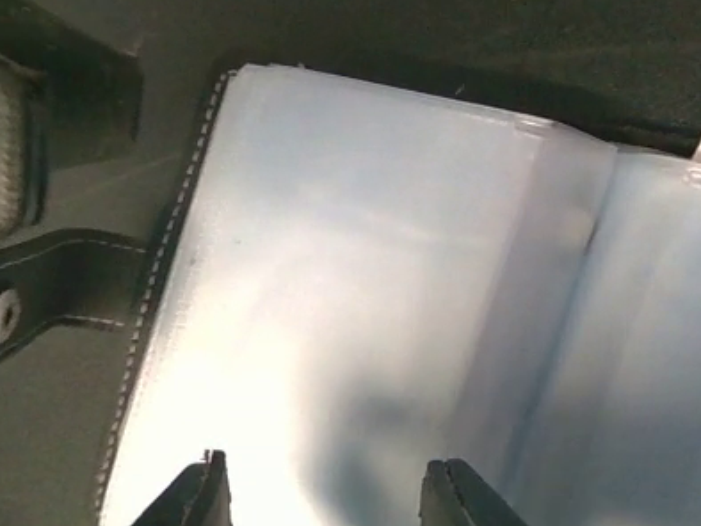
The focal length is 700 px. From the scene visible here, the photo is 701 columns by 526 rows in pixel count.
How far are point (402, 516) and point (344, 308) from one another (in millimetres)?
32

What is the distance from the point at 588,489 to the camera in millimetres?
98

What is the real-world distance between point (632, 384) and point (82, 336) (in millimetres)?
117

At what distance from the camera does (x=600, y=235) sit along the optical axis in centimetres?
9.9

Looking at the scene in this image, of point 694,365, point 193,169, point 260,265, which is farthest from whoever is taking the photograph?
point 193,169

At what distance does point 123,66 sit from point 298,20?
37 mm

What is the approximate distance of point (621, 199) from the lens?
96mm

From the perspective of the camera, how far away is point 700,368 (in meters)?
0.092

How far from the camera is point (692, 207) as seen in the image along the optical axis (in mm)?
93

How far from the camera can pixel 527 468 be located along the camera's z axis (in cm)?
10.3

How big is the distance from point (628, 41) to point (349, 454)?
74 mm

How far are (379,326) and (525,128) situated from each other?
3.5 centimetres

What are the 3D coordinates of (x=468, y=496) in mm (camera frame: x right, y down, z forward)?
(14, 28, 83)

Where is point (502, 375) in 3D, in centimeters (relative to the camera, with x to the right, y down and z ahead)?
(2.1, 1.6, 10.1)

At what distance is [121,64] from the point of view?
114 mm

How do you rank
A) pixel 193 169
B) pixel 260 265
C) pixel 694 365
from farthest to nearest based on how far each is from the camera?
pixel 193 169 → pixel 260 265 → pixel 694 365

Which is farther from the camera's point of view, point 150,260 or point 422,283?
point 150,260

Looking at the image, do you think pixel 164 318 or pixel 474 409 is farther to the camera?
pixel 164 318

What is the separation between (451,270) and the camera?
0.101 meters

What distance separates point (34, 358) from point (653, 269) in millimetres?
138

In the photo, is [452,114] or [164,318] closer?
[452,114]

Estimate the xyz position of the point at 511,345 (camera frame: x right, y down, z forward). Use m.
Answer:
(0.023, 0.012, 0.100)

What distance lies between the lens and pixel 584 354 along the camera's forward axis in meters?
0.099
